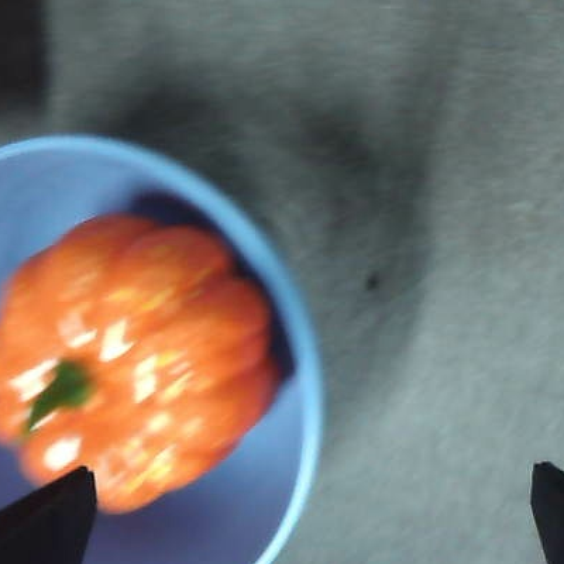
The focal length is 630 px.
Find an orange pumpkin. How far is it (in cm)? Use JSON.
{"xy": [123, 364], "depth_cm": 16.4}
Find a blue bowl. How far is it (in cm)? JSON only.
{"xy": [174, 557], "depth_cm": 19.5}
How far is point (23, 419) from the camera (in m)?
0.176
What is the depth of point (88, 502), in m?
0.121
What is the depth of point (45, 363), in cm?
17.0
